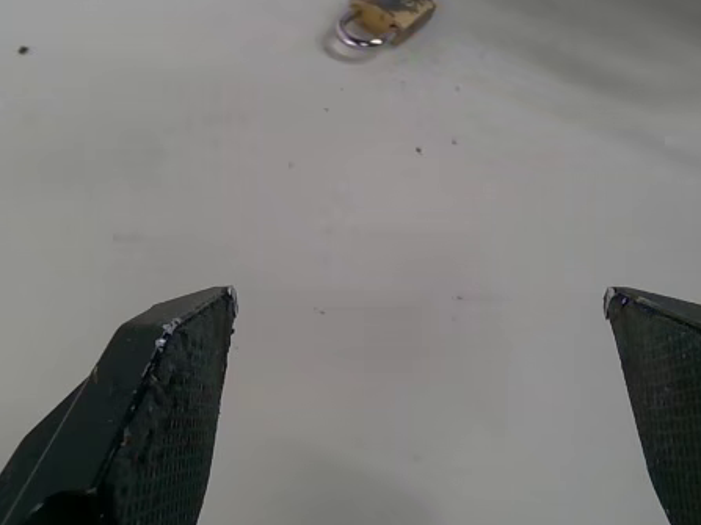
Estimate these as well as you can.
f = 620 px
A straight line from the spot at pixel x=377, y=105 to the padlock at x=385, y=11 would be 4.8 centimeters long.
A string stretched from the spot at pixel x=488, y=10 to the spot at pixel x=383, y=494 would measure 19.0 centimeters.
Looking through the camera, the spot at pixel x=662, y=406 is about 8.3 centimeters away.
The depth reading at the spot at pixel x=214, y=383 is 8.8 centimeters.
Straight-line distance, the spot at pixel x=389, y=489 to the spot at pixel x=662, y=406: 5.5 centimeters.
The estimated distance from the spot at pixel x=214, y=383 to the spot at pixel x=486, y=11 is 19.8 centimeters.
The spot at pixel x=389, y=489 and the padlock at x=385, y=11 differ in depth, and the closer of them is the spot at pixel x=389, y=489.
